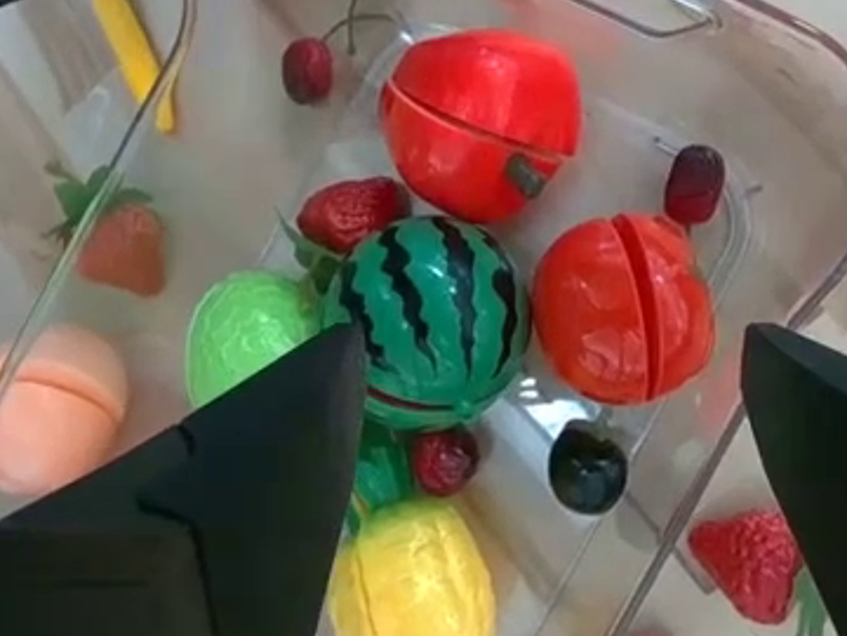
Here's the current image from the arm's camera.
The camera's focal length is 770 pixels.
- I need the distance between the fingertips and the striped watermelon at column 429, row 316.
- 10.0 cm
